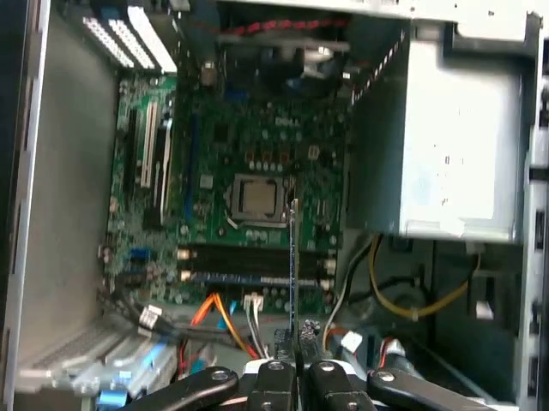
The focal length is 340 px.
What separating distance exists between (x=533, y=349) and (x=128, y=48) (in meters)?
0.392

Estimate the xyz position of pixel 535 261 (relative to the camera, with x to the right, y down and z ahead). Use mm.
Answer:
(166, 33, 213)

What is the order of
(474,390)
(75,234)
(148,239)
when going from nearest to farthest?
(474,390) < (75,234) < (148,239)

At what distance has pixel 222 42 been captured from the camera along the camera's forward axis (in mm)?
224

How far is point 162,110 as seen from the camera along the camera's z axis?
1.176ft

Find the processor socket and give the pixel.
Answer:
(256, 197)

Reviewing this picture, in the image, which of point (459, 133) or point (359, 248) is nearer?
point (459, 133)

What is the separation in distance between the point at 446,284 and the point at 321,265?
0.419ft

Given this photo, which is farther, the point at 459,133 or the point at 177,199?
the point at 177,199

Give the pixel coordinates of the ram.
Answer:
[293, 258]

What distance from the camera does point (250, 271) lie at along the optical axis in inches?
13.74

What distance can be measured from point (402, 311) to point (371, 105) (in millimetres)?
187

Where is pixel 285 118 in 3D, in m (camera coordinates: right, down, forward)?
(0.013, -0.098, 0.364)

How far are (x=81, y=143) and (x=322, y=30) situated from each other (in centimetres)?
22.8

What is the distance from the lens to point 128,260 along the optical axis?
35.2 cm

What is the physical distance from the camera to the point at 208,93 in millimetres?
361

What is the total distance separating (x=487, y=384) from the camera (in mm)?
257

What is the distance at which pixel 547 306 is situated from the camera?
21.1 cm

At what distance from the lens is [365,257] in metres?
0.373
